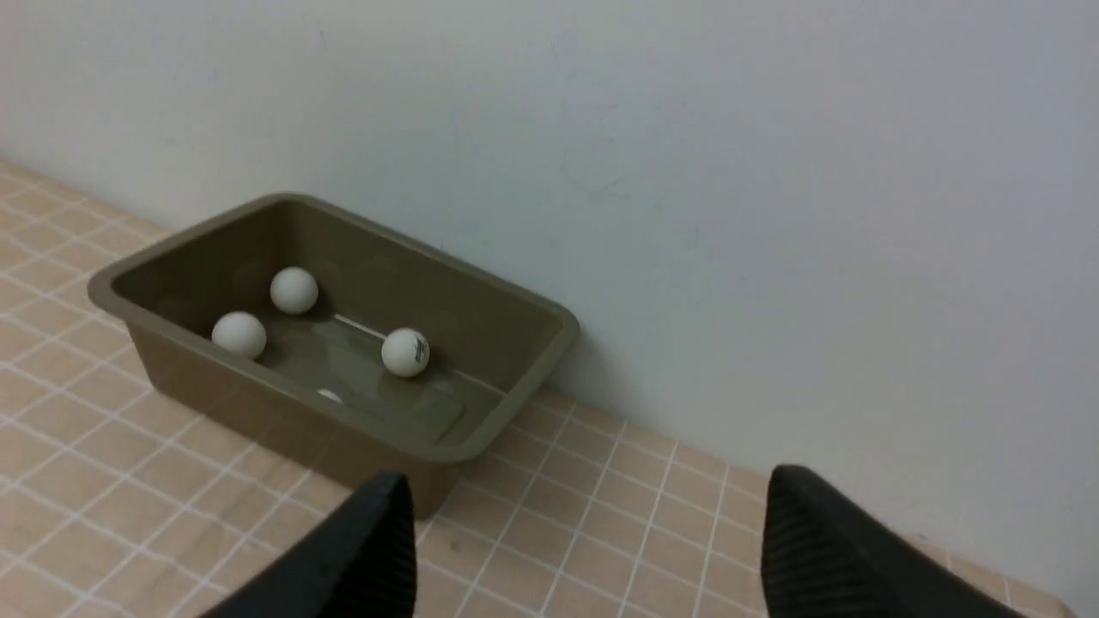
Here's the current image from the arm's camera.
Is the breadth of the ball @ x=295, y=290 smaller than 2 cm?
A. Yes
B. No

B.

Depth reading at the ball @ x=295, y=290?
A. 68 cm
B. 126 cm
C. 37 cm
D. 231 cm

A.

